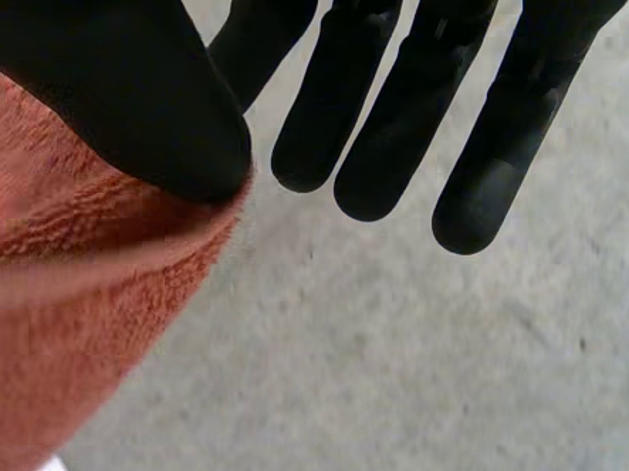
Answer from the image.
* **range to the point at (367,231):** 71.2 cm.
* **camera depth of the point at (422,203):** 70.8 cm.
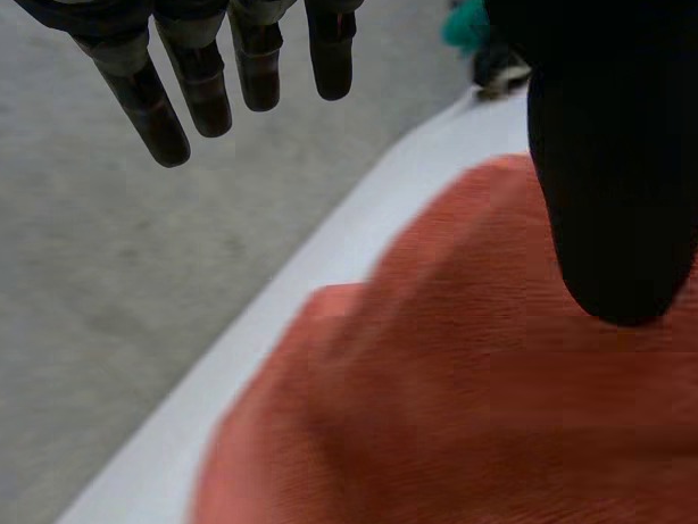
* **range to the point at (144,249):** 53.8 cm.
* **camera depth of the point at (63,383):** 45.2 cm.
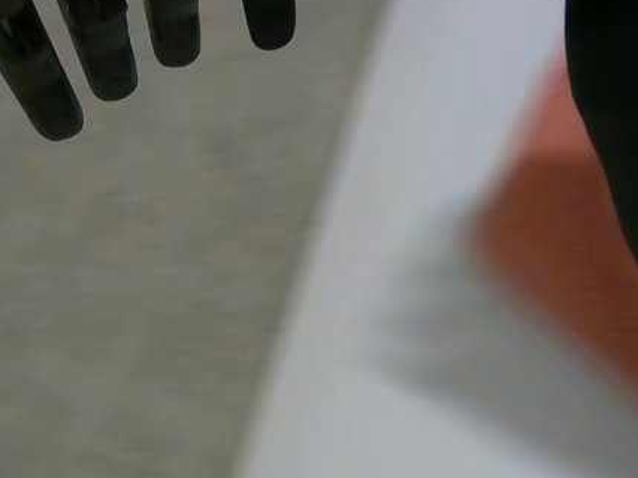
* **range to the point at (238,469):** 47.4 cm.
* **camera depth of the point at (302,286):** 48.3 cm.
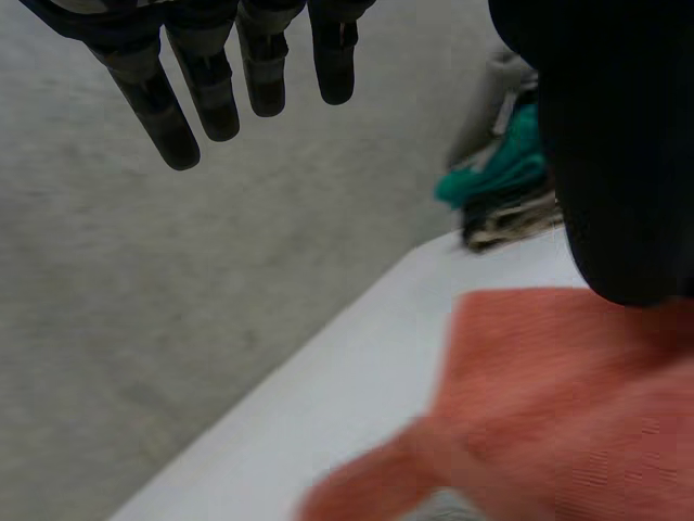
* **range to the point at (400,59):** 111.5 cm.
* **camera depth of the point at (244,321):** 72.0 cm.
